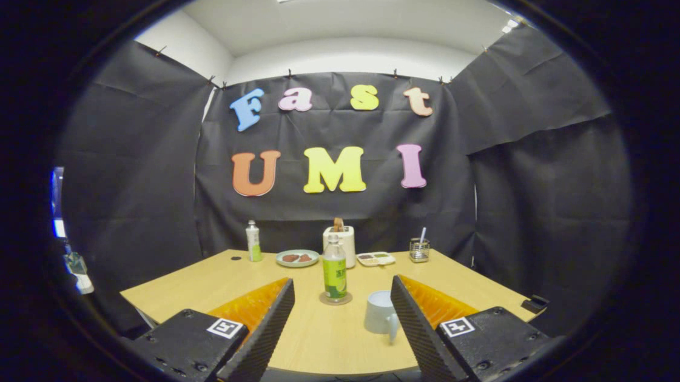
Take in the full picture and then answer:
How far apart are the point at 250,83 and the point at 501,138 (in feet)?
5.749

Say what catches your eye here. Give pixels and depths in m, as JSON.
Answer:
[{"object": "wooden table", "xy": [315, 337], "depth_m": 0.278}]

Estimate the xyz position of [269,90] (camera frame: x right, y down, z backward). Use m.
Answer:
(-0.516, -0.856, -1.181)

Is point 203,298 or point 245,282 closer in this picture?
point 203,298

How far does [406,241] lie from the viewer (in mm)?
1061

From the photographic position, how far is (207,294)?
0.394 m

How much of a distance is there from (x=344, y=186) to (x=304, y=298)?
0.750m

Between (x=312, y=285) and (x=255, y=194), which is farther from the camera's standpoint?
(x=255, y=194)

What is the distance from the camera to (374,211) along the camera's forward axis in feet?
3.520

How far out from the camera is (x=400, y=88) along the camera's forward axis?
1196 millimetres

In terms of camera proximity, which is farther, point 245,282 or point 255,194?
point 255,194

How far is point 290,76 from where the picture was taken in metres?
1.200

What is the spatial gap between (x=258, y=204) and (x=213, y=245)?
0.465 metres

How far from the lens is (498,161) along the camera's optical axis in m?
0.805

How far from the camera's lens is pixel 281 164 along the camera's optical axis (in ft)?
3.653

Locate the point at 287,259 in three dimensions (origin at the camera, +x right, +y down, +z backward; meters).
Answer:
(-0.245, 0.359, -0.824)

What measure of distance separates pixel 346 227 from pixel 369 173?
386mm

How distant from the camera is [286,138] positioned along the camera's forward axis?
1.136m
